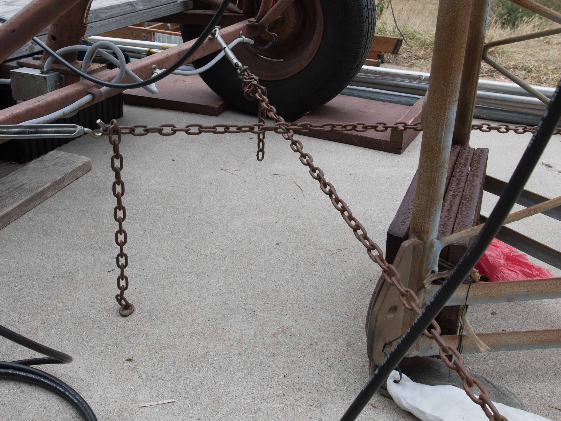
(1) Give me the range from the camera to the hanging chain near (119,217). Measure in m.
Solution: 1.621 m
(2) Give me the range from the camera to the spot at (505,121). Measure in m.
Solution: 2.826 m
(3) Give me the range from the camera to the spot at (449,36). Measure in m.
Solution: 1.113 m
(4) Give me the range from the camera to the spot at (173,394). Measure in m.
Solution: 1.337 m
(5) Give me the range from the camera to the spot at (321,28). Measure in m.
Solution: 2.441 m
